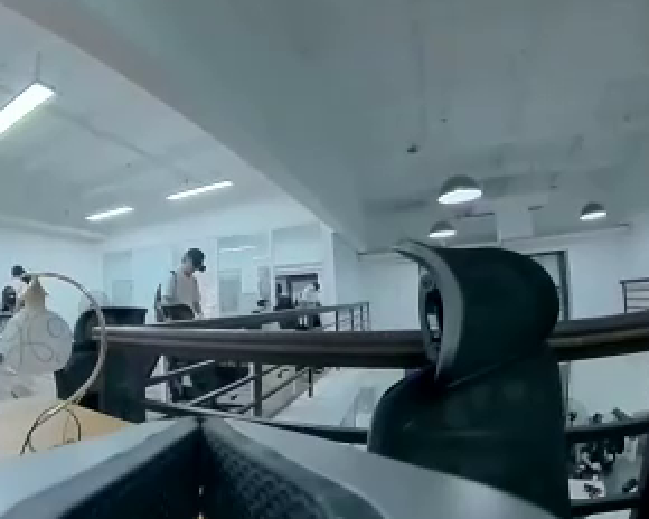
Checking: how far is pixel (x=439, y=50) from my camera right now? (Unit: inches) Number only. 123.6
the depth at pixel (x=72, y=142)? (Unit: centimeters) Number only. 352.9
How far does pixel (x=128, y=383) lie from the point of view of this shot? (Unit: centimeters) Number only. 95.4
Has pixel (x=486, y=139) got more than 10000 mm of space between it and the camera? Nope
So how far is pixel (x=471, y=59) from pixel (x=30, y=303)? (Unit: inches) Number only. 163.2
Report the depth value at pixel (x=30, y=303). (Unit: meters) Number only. 0.446
